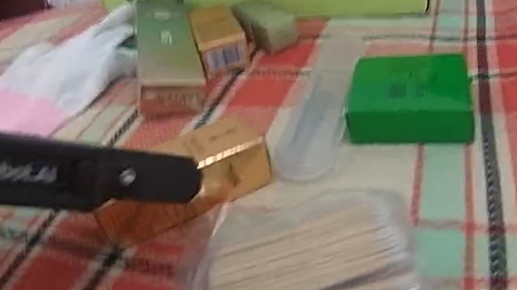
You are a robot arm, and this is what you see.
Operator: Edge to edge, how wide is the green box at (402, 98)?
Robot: 5.9 cm.
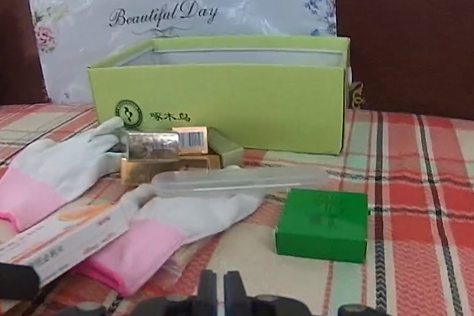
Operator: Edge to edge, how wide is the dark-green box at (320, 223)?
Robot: 5.9 cm.
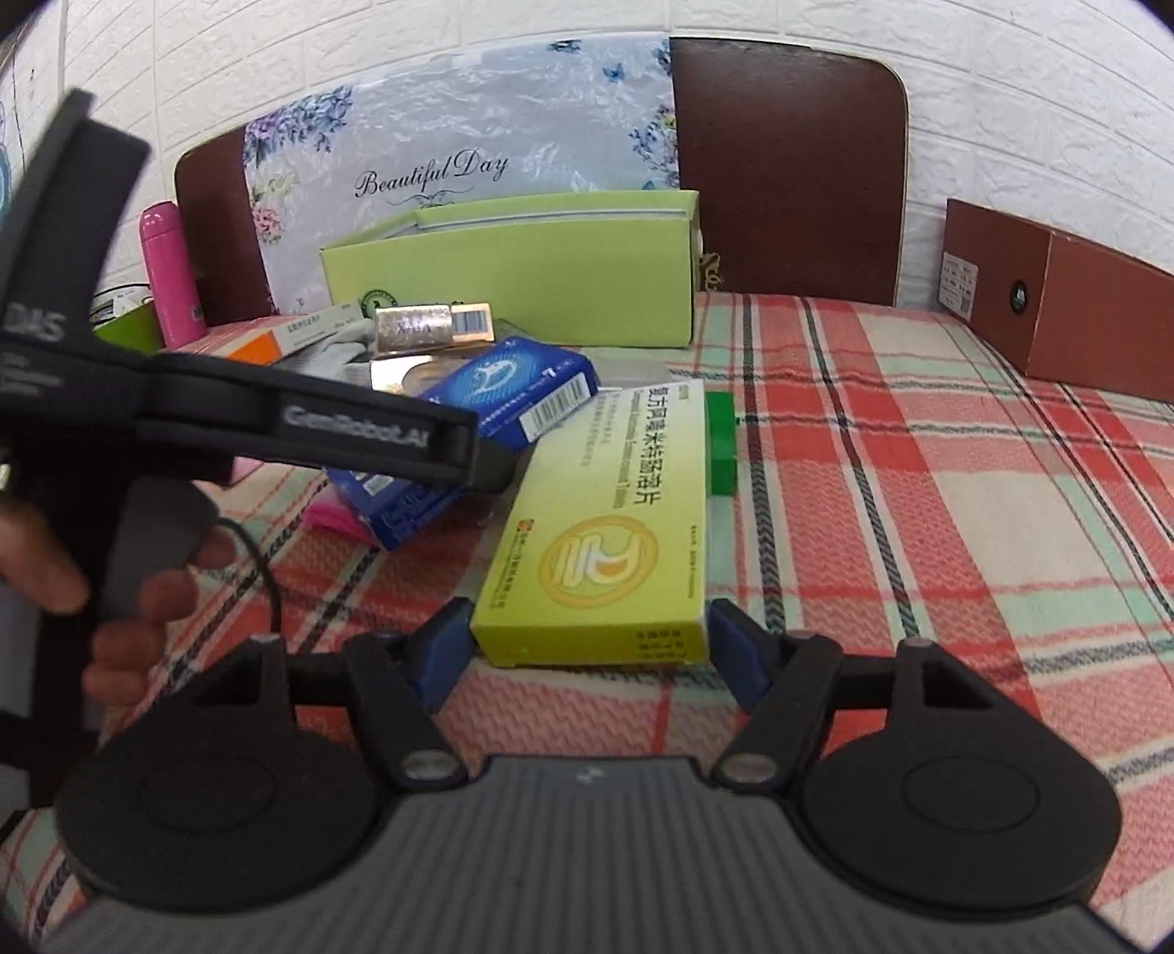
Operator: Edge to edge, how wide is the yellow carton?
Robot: 5.7 cm.
